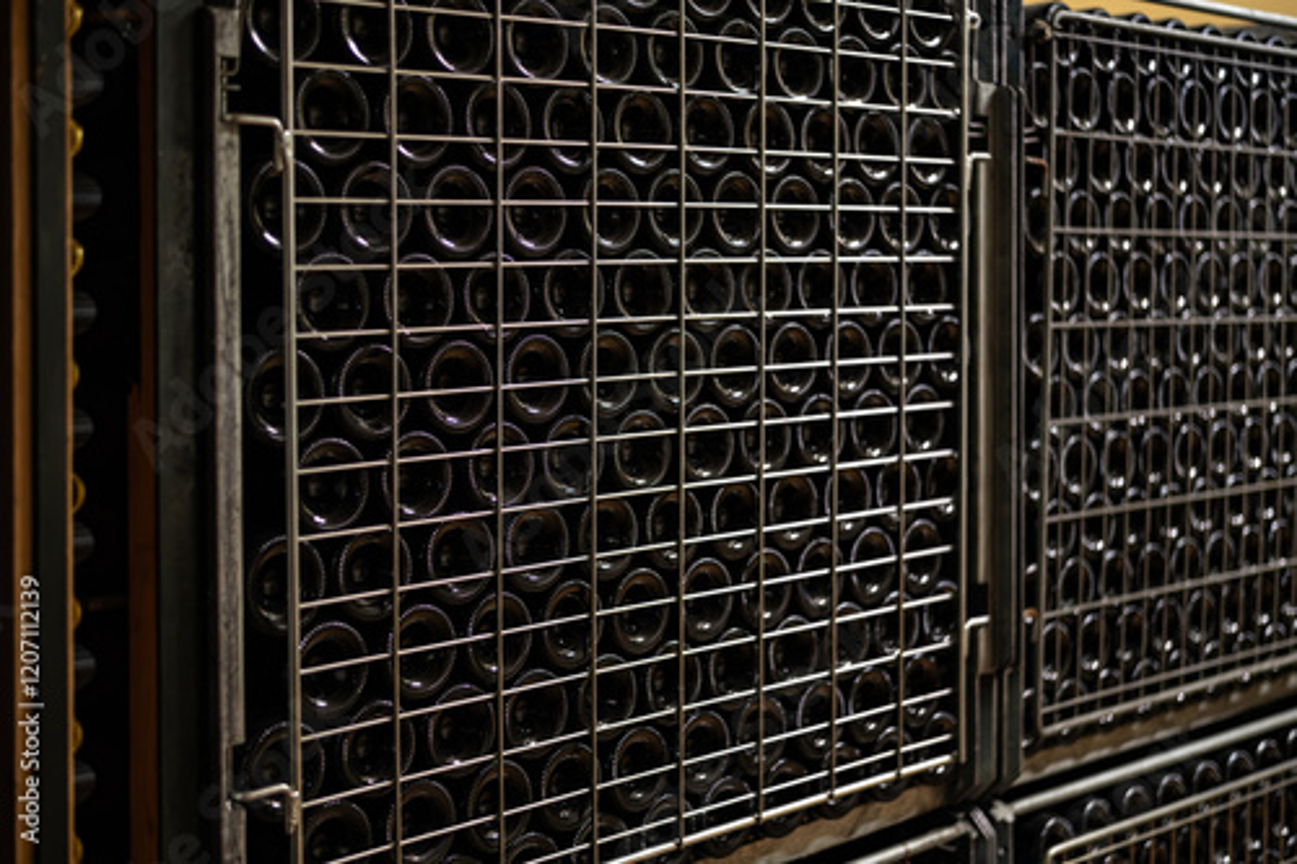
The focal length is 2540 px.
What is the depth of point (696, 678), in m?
2.543
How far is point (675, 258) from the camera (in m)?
2.480
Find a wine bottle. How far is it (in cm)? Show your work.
Pixel: (424, 652)
Edges: (416, 704), (429, 605)
Span in the image = sqrt((429 - 416)**2 + (704 - 605)**2) = 100 px
Actual span ~ 9.0 cm
Distance from the camera = focal length * actual span / span in the image = 2540 * 9.0 / 100 = 228.6 cm
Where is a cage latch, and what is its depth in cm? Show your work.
Pixel: (250, 118)
Edges: (219, 58), (289, 159)
Span in the image = sqrt((289 - 219)**2 + (159 - 58)**2) = 123 px
Actual span ~ 10.3 cm
Distance from the camera = focal length * actual span / span in the image = 2540 * 10.3 / 123 = 212.7 cm
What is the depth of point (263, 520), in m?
2.197
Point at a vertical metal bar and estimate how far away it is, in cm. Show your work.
Pixel: (226, 444)
Edges: (219, 9), (234, 857)
Span in the image = sqrt((234 - 219)**2 + (857 - 9)**2) = 848 px
Actual span ~ 70.4 cm
Distance from the camera = focal length * actual span / span in the image = 2540 * 70.4 / 848 = 210.9 cm
